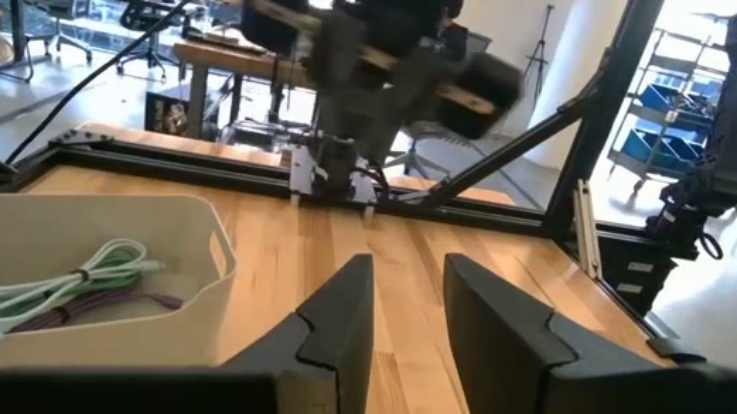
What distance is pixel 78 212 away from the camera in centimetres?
36.9

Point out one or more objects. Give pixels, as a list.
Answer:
- green-white cable [55, 279]

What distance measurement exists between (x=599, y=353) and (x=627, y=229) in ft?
2.759

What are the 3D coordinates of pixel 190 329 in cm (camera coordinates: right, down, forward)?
(-12.2, 8.4, 31.4)

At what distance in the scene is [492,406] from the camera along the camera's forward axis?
0.077 metres

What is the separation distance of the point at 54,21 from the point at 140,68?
2.491ft

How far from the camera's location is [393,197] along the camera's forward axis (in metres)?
0.688

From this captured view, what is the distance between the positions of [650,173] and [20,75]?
5.555 m

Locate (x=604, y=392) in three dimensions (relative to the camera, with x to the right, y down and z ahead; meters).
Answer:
(0.024, 0.019, 0.047)

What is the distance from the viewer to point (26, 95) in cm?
326.5

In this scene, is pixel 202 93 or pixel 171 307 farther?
pixel 202 93

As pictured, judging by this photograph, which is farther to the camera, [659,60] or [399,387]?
[659,60]

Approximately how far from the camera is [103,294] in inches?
14.32

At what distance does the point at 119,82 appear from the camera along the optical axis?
378.4 centimetres

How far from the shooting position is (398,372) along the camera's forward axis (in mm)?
384

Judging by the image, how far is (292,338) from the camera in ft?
0.217

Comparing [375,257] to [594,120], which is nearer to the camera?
[375,257]

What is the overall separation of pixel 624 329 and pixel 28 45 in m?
4.738
